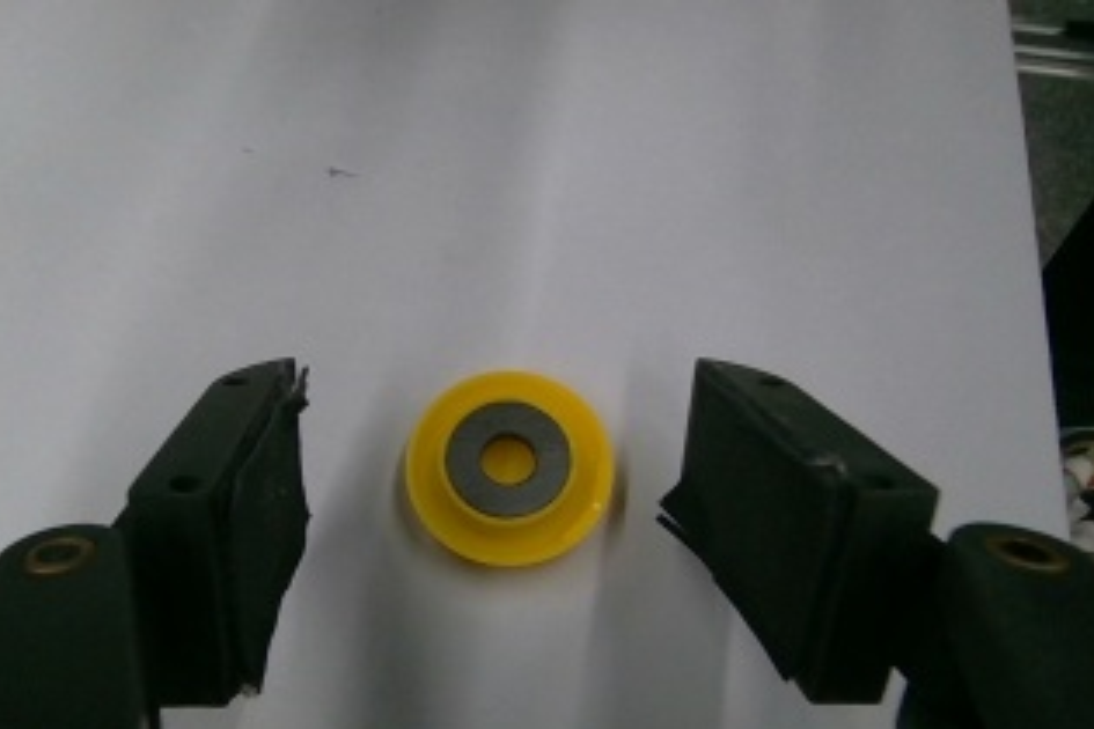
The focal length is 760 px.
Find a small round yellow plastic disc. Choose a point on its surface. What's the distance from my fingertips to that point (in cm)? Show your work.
Where the fingertips would meet: at (511, 429), depth: about 11.2 cm
Small round yellow plastic disc: at (501, 543), depth: about 10.4 cm
Forward = object depth - fingertip depth = 10.4 - 11.2 = -0.8 cm
Right of the fingertips: about -0.2 cm
Down from the fingertips: about 1.6 cm
Total distance = sqrt(forward^2 + right^2 + down^2) = sqrt((-0.8)^2 + (-0.2)^2 + 1.6^2) = 1.8 cm
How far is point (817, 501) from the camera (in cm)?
7.2
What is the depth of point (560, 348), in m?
0.123
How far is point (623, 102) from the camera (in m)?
0.143
